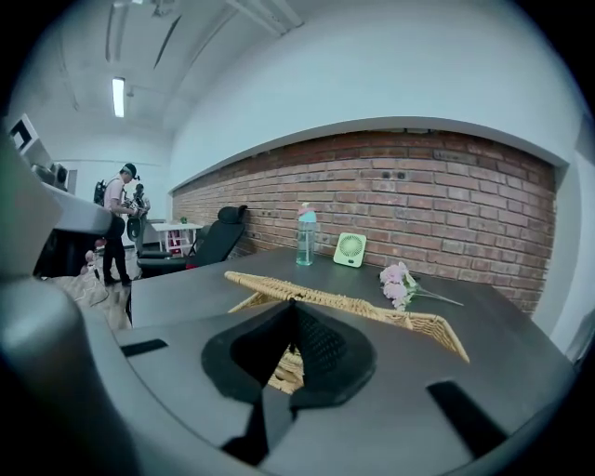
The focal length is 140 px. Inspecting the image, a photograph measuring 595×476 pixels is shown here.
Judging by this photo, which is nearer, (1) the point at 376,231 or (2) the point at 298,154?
(1) the point at 376,231

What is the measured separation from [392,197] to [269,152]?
890mm

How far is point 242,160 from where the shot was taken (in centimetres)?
115.7

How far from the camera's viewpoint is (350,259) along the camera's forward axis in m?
0.630

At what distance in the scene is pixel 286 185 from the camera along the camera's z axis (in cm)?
90.7

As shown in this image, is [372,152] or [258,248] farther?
[258,248]

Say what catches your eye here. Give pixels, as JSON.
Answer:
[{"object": "lid", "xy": [372, 306]}, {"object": "box", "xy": [286, 369]}]

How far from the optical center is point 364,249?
670 mm

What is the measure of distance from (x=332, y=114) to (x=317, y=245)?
0.710 metres

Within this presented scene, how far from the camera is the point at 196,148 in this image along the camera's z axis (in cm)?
152.8

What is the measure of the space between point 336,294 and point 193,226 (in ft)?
6.498

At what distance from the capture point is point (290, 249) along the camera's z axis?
874mm

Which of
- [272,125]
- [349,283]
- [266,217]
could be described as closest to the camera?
[349,283]

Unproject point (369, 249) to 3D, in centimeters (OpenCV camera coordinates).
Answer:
(36.9, 7.7, 65.8)

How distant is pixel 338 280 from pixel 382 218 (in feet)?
1.252

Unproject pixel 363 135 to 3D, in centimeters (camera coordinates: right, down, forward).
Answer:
(35.2, -52.4, 61.0)

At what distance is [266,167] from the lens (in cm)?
99.7

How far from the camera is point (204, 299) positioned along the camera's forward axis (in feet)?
1.007
